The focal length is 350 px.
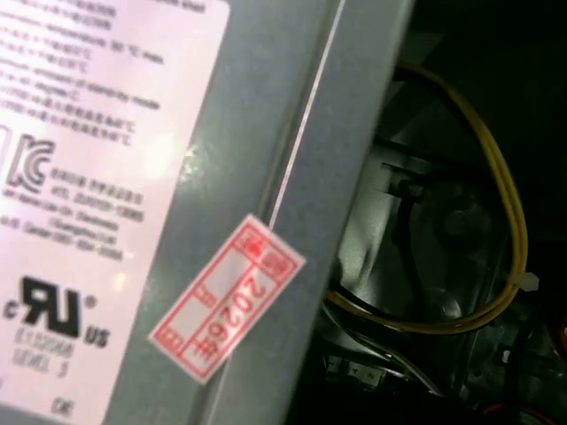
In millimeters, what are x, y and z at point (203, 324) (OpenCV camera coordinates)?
(-8, 10, 33)

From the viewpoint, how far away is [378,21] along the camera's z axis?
33 millimetres

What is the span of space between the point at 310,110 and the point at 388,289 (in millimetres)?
166

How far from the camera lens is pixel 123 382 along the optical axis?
0.033 metres

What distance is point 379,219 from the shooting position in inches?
7.29

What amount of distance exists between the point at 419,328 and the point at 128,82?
129mm

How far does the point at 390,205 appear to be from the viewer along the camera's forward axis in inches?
7.30

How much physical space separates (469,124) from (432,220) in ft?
0.322

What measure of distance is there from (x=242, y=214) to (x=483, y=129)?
8.8 cm

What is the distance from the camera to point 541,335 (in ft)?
0.578

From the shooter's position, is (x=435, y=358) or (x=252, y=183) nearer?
(x=252, y=183)

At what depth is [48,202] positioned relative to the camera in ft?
0.108

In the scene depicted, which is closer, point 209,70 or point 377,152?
point 209,70

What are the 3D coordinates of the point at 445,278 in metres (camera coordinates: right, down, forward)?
(0.085, 0.033, 0.184)

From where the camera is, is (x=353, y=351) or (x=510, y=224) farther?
(x=353, y=351)

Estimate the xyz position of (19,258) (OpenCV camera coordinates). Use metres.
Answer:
(-0.025, 0.004, 0.033)

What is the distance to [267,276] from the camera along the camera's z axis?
1.29 inches

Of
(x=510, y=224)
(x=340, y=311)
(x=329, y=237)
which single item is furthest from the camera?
(x=340, y=311)

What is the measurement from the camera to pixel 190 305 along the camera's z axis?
33 mm

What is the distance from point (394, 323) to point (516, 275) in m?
0.047

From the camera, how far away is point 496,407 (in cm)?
14.3

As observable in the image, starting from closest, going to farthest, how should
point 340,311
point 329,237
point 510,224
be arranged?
point 329,237
point 510,224
point 340,311
